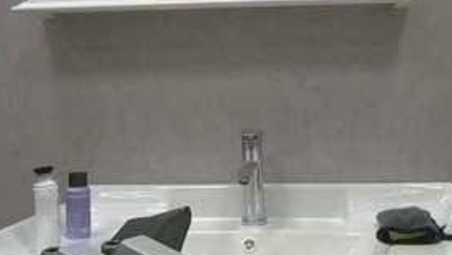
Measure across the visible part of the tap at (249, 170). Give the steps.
True size ~ 18.7 cm
Edge pixels: (248, 131), (252, 224)
Apparent size = sqrt((252 - 248)**2 + (224 - 131)**2) = 93 px
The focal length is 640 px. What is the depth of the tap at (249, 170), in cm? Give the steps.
Distance from the camera = focal length * true size / apparent size = 640 * 18.7 / 93 = 128.7 cm
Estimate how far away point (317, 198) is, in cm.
130.6
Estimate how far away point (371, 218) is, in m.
1.250
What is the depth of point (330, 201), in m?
1.300
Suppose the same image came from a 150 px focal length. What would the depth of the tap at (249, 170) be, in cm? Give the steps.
Distance from the camera = focal length * true size / apparent size = 150 * 18.7 / 93 = 30.2 cm
